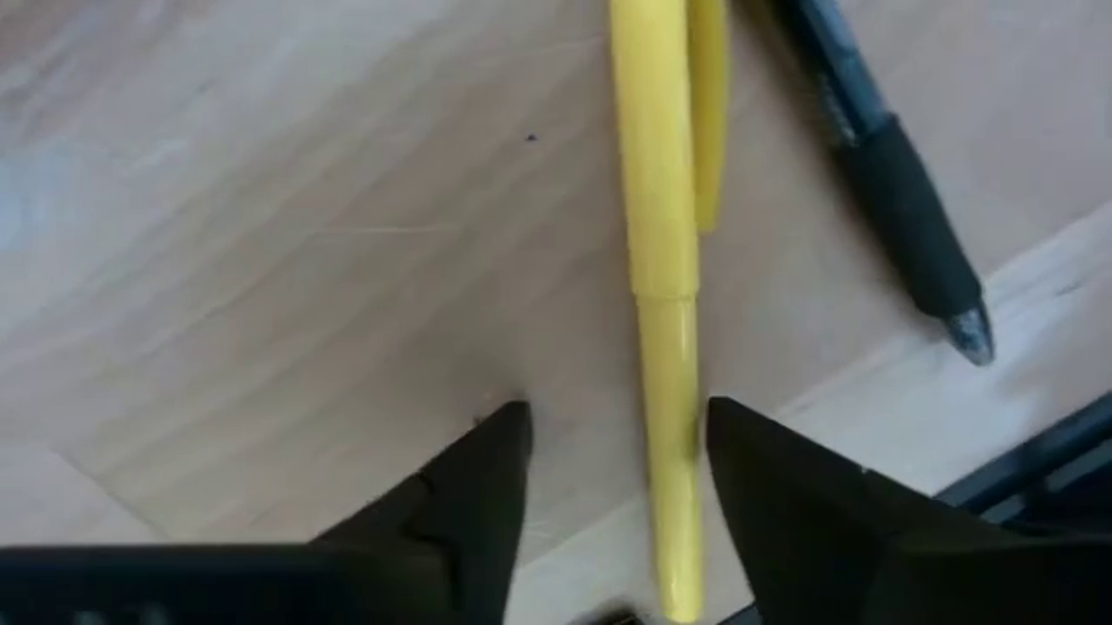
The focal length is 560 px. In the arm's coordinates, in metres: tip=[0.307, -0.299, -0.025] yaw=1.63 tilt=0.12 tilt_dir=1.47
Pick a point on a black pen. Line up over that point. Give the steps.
Black pen: pixel (895, 174)
Spot straight below the gripper: (612, 416)
Gap right in the image ≈ 0.036 m
Gap up in the image ≈ 0.047 m
Image right, in the arm's axes = (cos(yaw), sin(yaw)) = (cos(1.63), sin(1.63)) = (-0.059, 0.998)
Image up, in the arm's axes = (-sin(yaw), cos(yaw)) = (-0.998, -0.059)
Move = gap right × image right + gap up × image up = 0.036 × (-0.059, 0.998) + 0.047 × (-0.998, -0.059) = (-0.049, 0.033) m
Goal = tip + move = (0.307, -0.299) + (-0.049, 0.033) = (0.258, -0.266) m
Distance to move = √((-0.049)² + 0.033²) = 0.059 m
Lined up before the move (within 0.02 m)? 0.059 ≥ 0.02, so no
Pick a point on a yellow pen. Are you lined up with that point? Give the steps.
Yellow pen: pixel (664, 261)
Spot straight below the gripper: (612, 416)
Gap right in the image ≈ 0.003 m
Gap up in the image ≈ 0.036 m
Image right, in the arm's axes = (cos(yaw), sin(yaw)) = (cos(1.63), sin(1.63)) = (-0.059, 0.998)
Image up, in the arm's axes = (-sin(yaw), cos(yaw)) = (-0.998, -0.059)
Move = gap right × image right + gap up × image up = 0.003 × (-0.059, 0.998) + 0.036 × (-0.998, -0.059) = (-0.036, 0.001) m
Goal = tip + move = (0.307, -0.299) + (-0.036, 0.001) = (0.271, -0.298) m
Distance to move = √((-0.036)² + 0.001²) = 0.036 m
Lined up (within 0.02 m)? 0.036 ≥ 0.02, so no
